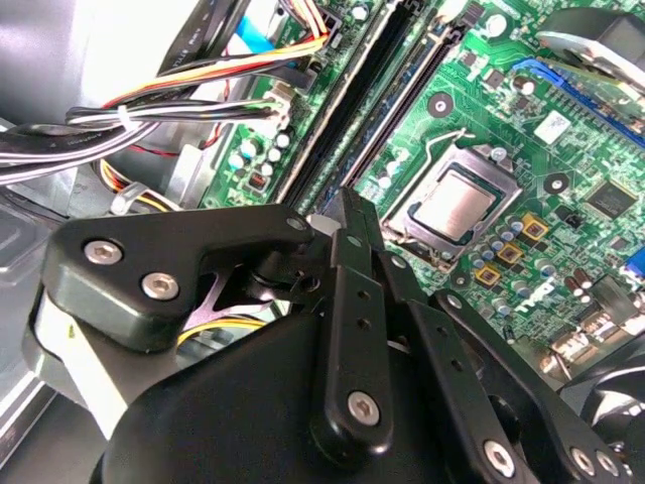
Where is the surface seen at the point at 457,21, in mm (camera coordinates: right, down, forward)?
(54, -87, 158)

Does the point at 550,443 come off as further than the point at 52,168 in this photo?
No

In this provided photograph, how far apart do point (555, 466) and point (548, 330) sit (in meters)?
0.202

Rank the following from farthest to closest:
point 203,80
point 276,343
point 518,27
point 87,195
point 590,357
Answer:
point 590,357 → point 87,195 → point 518,27 → point 203,80 → point 276,343

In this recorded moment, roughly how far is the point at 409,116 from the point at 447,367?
0.458ft

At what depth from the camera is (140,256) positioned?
78 millimetres

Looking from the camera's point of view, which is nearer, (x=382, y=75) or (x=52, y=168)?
(x=52, y=168)

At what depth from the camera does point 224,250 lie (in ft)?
0.314

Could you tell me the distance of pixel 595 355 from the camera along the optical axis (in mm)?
248

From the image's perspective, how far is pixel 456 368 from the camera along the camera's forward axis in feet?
0.286

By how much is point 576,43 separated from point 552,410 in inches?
4.22

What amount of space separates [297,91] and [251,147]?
3.6 centimetres

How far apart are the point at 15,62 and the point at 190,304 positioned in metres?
0.225

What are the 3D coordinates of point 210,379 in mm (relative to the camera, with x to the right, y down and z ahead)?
(-18, 23, 65)

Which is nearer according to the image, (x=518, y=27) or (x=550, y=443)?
(x=550, y=443)

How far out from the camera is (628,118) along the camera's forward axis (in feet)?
0.473

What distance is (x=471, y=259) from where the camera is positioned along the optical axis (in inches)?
9.05

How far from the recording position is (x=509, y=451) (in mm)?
70

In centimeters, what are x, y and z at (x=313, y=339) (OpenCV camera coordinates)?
(-0.2, 2.1, 8.4)

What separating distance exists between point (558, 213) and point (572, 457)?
162mm

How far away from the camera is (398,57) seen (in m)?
0.177

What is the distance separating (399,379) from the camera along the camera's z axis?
86 millimetres

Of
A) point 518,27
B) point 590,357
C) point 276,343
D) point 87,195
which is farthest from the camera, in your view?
point 590,357
